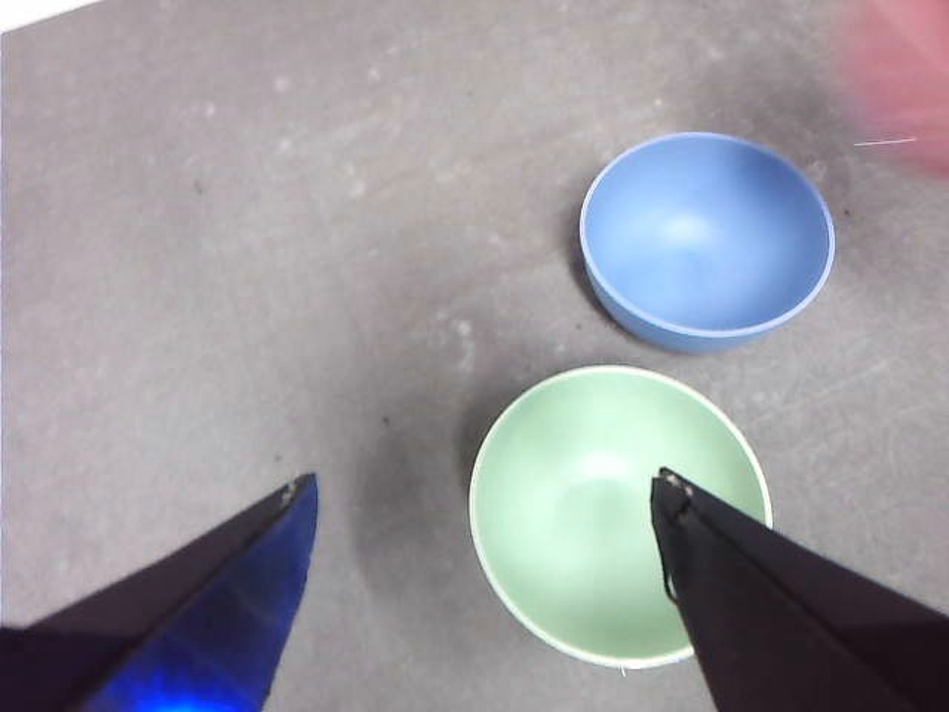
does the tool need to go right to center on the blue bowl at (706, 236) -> yes
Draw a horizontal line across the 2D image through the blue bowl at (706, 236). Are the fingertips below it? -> yes
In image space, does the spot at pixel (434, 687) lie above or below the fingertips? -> below
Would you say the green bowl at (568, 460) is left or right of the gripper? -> right
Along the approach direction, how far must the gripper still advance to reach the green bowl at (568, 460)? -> 24.9 cm
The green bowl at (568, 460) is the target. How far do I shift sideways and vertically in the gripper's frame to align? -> right: 5.1 cm, down: 13.2 cm
